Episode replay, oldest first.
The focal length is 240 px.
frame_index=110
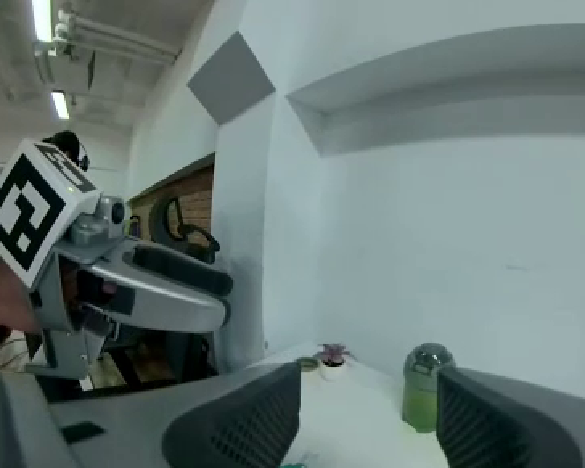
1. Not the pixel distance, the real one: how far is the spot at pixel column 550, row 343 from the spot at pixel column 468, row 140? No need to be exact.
48 cm
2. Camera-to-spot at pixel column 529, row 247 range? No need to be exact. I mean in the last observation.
32 cm
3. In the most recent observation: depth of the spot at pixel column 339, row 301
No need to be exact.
70 cm
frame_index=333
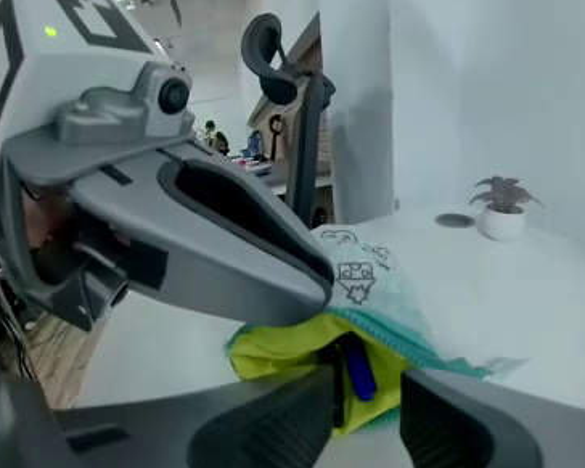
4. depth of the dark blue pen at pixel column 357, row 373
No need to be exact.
11 cm
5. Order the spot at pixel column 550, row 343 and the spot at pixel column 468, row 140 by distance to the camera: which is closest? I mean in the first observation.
the spot at pixel column 550, row 343
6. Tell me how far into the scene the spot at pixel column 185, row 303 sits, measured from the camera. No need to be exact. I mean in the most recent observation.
9 cm
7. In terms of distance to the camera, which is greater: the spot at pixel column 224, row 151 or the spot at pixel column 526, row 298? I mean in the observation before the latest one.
the spot at pixel column 224, row 151
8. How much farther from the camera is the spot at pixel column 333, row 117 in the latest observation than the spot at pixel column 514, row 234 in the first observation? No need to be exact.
38 cm
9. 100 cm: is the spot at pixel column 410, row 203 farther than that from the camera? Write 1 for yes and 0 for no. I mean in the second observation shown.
0
